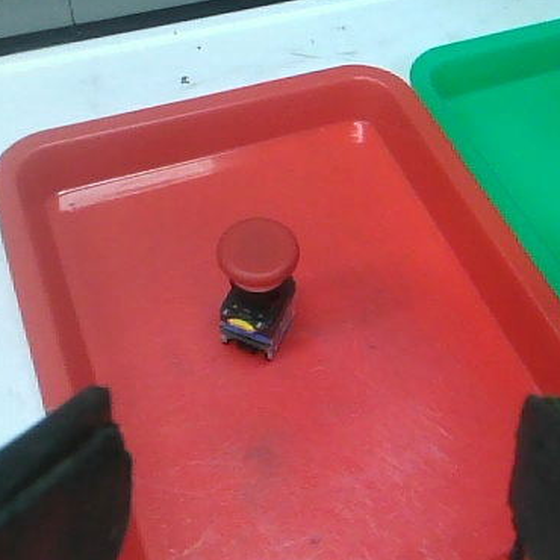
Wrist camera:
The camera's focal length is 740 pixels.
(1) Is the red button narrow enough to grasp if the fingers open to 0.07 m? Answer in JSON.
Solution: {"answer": true}
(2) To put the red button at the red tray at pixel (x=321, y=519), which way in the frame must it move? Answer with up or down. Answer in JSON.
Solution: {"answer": "down"}
